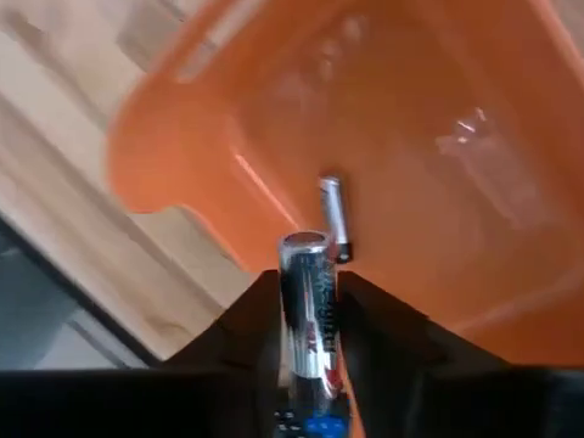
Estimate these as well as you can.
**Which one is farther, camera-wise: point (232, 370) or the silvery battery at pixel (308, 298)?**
the silvery battery at pixel (308, 298)

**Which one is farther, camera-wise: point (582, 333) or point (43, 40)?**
point (43, 40)

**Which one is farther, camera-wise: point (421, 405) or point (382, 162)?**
point (382, 162)

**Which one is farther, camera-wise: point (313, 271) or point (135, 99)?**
point (135, 99)

